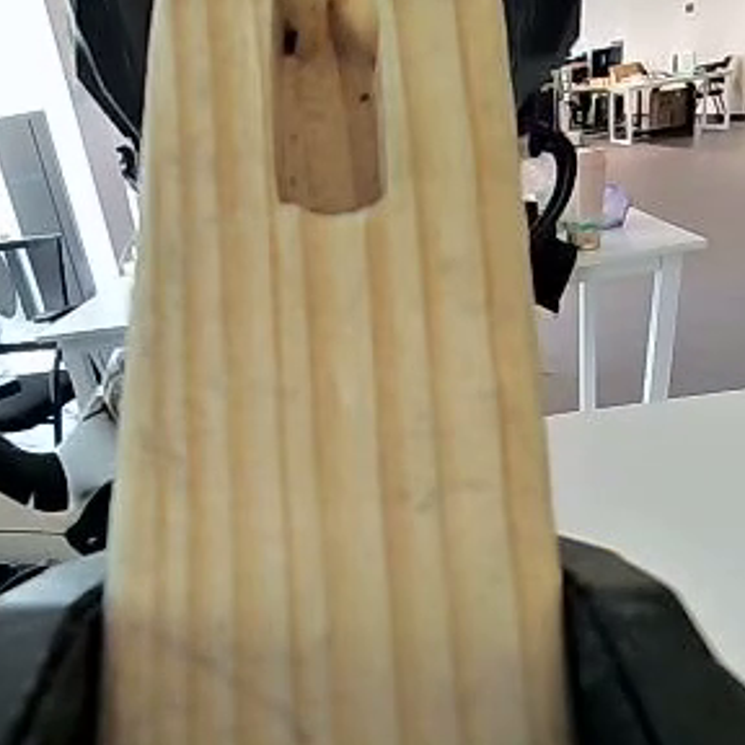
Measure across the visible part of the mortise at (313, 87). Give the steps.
True size: about 1.3 cm
Endpoints: (273, 89), (382, 86)
Apparent size = sqrt((382 - 273)^2 + (89 - 86)^2) = 109 px
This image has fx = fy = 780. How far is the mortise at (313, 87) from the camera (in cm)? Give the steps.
Depth = focal length * true size / apparent size = 780 * 1.3 / 109 = 9.3 cm
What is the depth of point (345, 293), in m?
0.08
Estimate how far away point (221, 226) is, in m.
0.09
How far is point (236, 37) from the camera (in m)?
0.09
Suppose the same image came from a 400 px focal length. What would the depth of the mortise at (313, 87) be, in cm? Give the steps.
Depth = focal length * true size / apparent size = 400 * 1.3 / 109 = 4.8 cm
